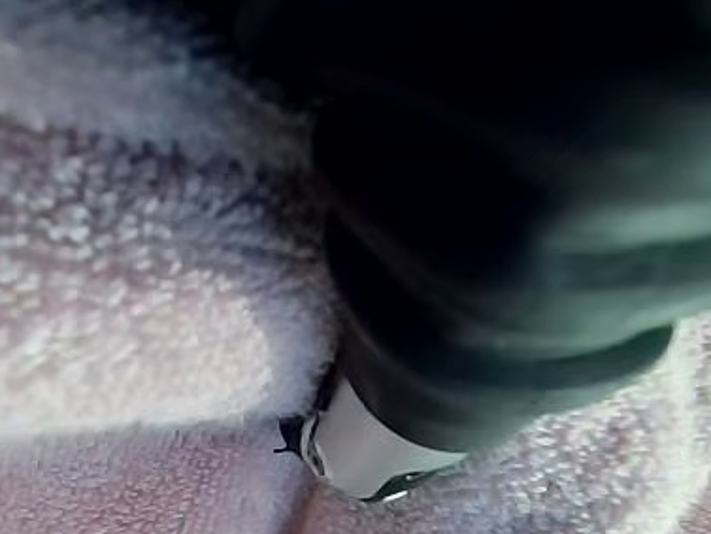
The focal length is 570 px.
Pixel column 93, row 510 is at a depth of 88 mm.
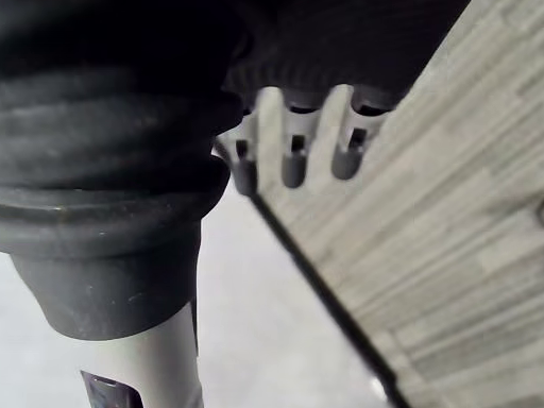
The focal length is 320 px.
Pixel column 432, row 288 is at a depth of 560 mm.
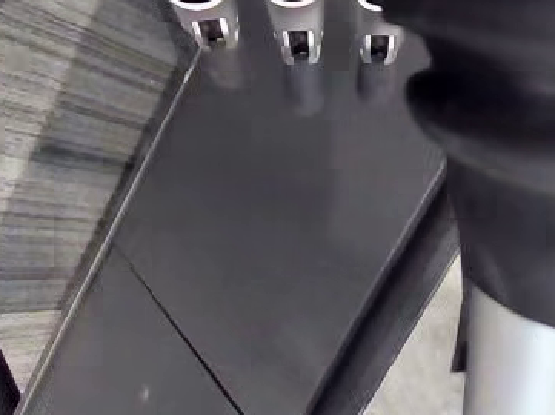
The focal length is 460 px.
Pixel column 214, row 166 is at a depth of 469 mm.
